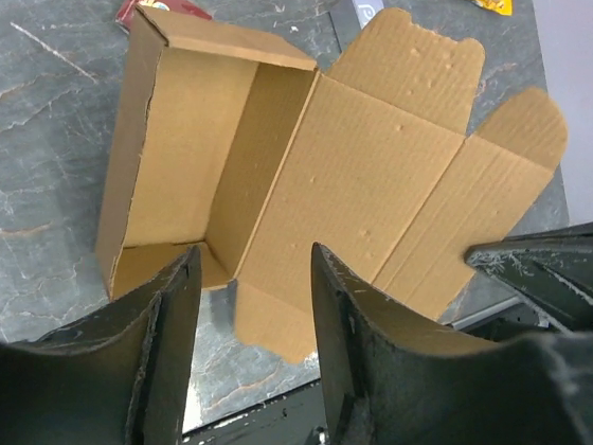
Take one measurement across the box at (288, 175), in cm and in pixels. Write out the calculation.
Physical span ≈ 23.6 cm
Opposite edges: (113, 146), (521, 215)
Span in pixels = √((521 − 113)² + (215 − 146)²) = 414 px
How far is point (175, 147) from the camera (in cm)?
27.7
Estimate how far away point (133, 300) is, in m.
0.10
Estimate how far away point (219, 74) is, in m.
0.26
